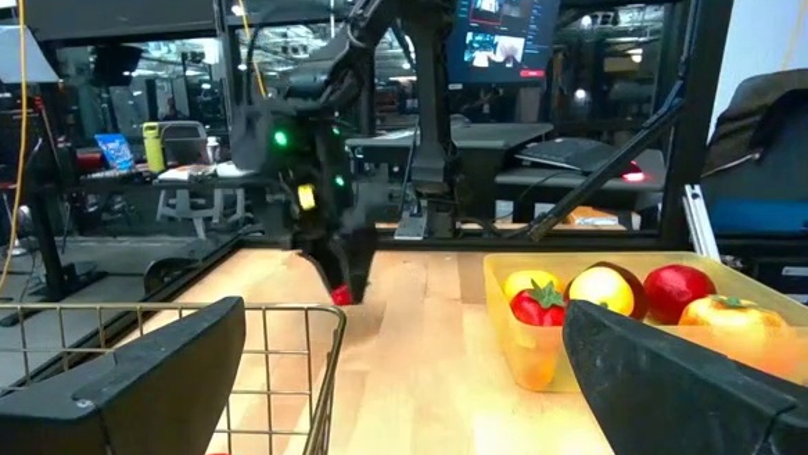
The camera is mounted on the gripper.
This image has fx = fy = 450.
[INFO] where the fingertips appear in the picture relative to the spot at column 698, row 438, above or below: Above
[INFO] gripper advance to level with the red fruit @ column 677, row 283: 266 millimeters
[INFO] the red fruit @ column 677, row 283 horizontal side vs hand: Right
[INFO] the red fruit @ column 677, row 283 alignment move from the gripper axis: Right by 266 millimeters and down by 120 millimeters
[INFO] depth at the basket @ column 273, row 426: 365 millimeters
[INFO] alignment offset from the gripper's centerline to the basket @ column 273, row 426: Left by 88 millimeters and down by 214 millimeters
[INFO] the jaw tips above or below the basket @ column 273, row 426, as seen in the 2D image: Above
